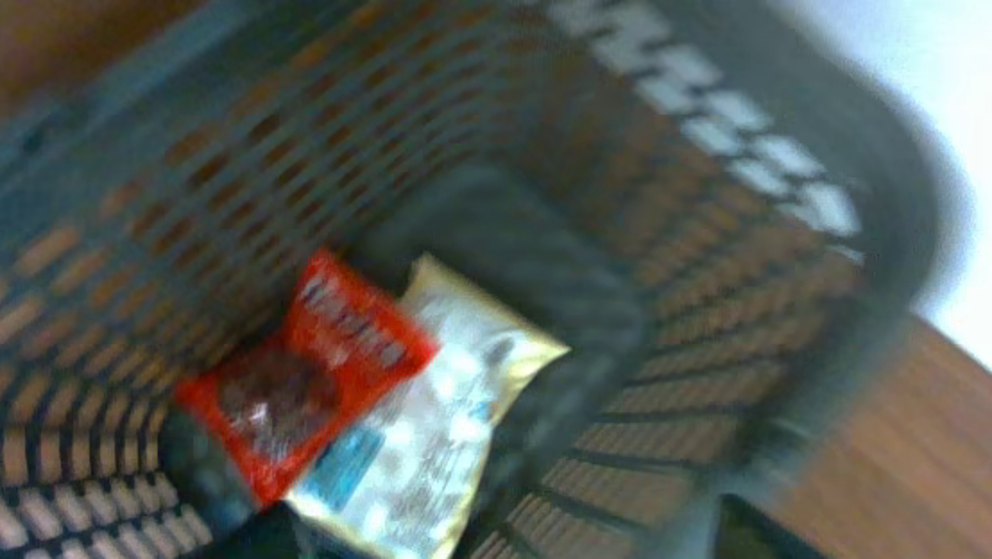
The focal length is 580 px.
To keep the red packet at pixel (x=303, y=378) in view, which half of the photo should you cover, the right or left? right
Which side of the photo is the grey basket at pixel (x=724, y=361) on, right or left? right
